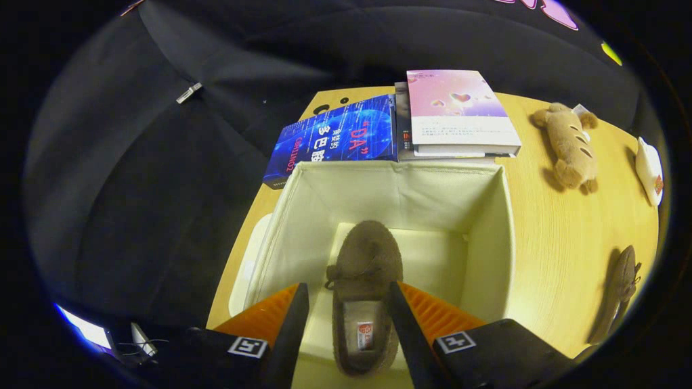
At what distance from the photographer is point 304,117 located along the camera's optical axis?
574 mm

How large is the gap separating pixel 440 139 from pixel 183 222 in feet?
2.65

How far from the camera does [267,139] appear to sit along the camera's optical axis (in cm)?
82.0

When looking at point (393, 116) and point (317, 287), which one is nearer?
point (317, 287)

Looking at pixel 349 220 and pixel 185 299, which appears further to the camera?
pixel 185 299

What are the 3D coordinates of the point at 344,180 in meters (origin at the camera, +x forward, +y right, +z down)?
(0.226, -0.001, -0.017)

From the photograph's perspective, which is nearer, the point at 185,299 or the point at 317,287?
the point at 317,287

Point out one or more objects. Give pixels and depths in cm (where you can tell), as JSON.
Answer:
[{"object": "open storage box", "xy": [505, 229], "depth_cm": 13.4}, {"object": "brown loafer", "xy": [364, 264]}, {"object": "table", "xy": [559, 243]}]

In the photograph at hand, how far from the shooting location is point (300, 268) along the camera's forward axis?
0.23m

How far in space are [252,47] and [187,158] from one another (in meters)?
0.47

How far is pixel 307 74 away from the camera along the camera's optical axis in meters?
0.59

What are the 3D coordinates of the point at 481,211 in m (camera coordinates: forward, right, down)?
(0.208, 0.146, 0.020)

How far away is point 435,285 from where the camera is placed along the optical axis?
0.838ft

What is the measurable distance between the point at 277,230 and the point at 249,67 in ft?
2.28

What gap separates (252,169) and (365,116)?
0.62m

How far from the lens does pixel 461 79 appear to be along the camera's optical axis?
1.077 ft

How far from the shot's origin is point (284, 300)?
121 mm

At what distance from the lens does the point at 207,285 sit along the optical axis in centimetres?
69.8
